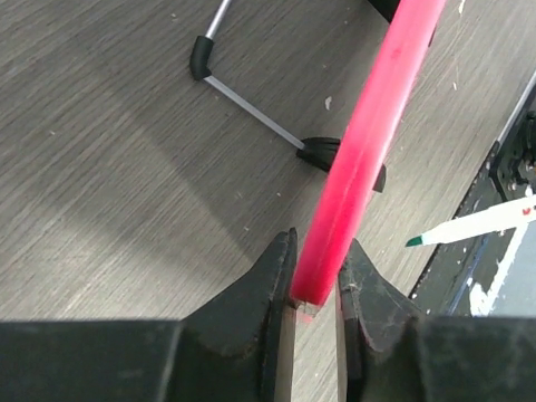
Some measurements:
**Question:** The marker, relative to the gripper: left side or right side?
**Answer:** That's right.

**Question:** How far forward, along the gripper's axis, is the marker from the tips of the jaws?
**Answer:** Still 2.8 cm.

